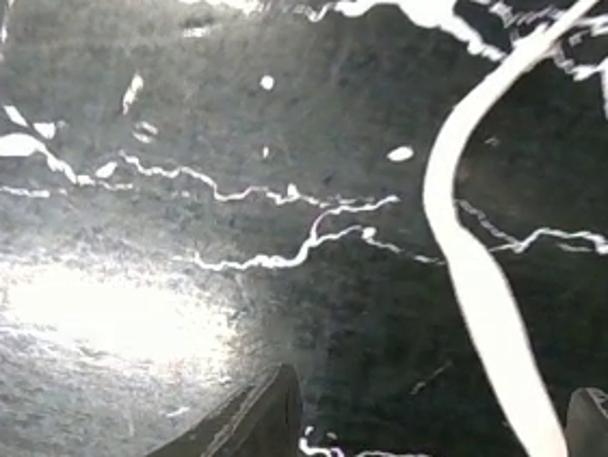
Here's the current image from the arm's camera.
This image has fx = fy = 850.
Prompt: So how far away from us is point <37, 228> in this picture?
A: 10.0 inches B: 7.0 inches
Response: B

Prompt: Kindly provide the distance between point <470, 362> and point <57, 48>.
A: 2.3 inches B: 7.3 inches C: 4.1 inches
Response: C

Prompt: How far is point <338, 24> from me, looking through this camera?
A: 6.8 inches B: 3.7 inches
Response: A

Prompt: Any idea how far point <338, 24> is from point <509, 256>?
A: 2.3 inches B: 4.7 inches
Response: A

Prompt: What's the depth of point <57, 343> in this frame?
A: 4.6 inches B: 7.0 inches
Response: B

Prompt: What depth does the camera see point <470, 362> at?
A: 1.6 inches B: 6.7 inches C: 3.3 inches
Response: B

